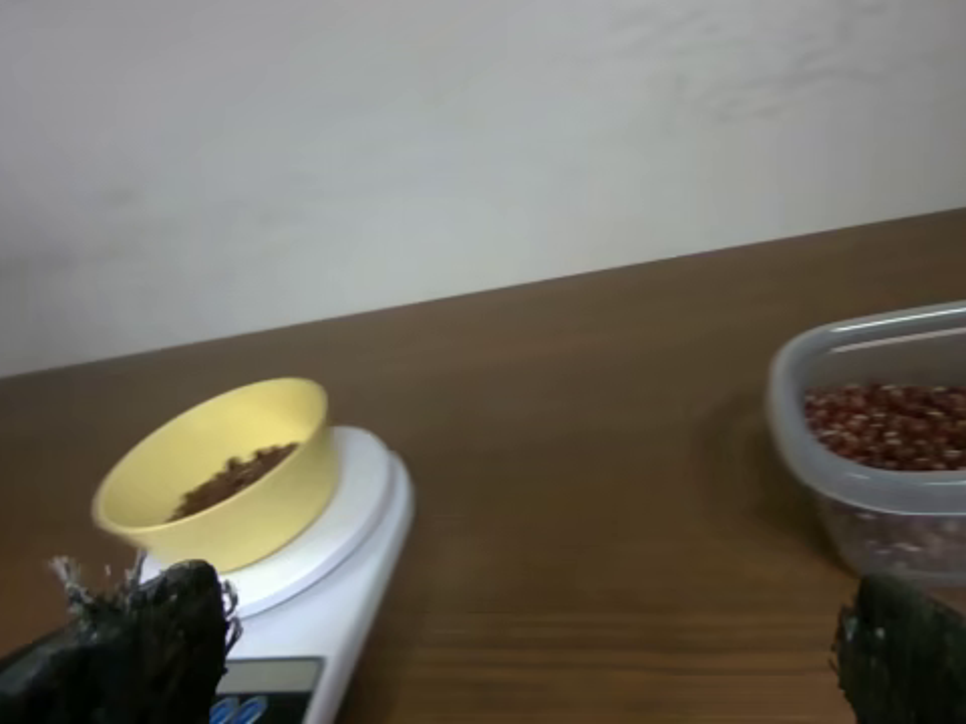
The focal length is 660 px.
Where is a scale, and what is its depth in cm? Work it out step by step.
Position in the image: (312, 586)
Endpoints: (253, 563), (375, 611)
Size in the image = √((375 − 253)² + (611 − 563)²) = 131 px
Real size ≈ 6.5 cm
Distance = focal length × real size ÷ size in the image = 660 × 6.5 ÷ 131 = 32.7 cm
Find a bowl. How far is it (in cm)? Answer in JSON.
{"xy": [272, 413], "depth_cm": 39.0}
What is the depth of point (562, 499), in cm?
36.5
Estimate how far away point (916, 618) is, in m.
0.079
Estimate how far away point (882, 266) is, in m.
0.499
